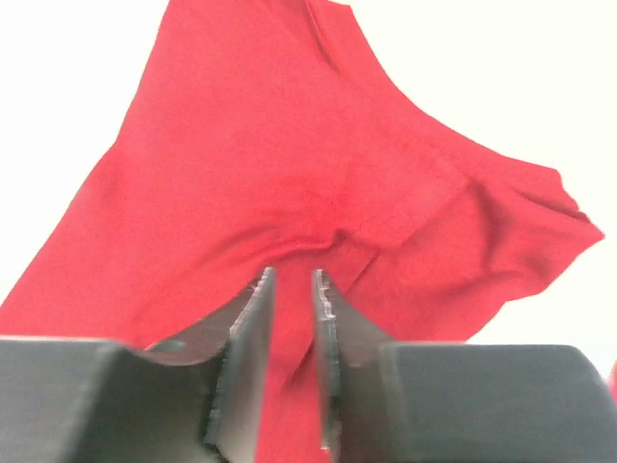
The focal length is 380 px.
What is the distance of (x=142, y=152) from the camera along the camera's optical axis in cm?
24.6

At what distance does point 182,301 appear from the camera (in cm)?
24.3

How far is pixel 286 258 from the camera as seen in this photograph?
23.5 cm

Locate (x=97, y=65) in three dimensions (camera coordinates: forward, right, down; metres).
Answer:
(0.250, -0.142, -0.115)

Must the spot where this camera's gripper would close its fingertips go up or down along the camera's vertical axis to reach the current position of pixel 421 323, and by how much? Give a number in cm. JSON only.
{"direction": "down", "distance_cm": 3.4}

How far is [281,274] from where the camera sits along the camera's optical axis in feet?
0.771

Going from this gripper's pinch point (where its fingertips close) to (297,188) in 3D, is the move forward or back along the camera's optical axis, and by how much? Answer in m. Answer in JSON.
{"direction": "forward", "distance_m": 0.085}

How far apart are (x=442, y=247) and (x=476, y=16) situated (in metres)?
0.144

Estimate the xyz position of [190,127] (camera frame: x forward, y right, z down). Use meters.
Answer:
(0.243, -0.077, -0.071)

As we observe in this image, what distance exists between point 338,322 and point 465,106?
19.0cm

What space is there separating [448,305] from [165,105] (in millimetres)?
218

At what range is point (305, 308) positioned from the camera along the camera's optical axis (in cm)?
23.3

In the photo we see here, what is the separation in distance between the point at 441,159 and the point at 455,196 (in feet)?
0.078

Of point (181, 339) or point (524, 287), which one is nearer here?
point (181, 339)

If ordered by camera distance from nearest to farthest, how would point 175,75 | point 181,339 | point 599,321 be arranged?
point 181,339 → point 599,321 → point 175,75

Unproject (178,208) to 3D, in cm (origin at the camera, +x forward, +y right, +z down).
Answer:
(24.3, -8.4, -1.8)

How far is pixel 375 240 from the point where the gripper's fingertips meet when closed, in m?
0.089

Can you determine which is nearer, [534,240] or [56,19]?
[534,240]

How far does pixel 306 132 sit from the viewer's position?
236 mm

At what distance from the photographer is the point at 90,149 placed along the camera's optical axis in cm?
25.0

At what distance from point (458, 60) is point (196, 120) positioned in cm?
16.8

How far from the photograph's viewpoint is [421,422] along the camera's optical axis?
0.114 feet

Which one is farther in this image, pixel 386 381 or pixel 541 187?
pixel 541 187

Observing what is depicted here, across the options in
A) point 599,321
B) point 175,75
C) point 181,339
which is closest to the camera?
point 181,339

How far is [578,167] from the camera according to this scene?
0.221 metres

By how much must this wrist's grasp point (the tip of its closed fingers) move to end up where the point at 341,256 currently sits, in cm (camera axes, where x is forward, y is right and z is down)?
(8.1, 2.6, -0.5)

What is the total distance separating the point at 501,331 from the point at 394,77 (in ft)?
0.545
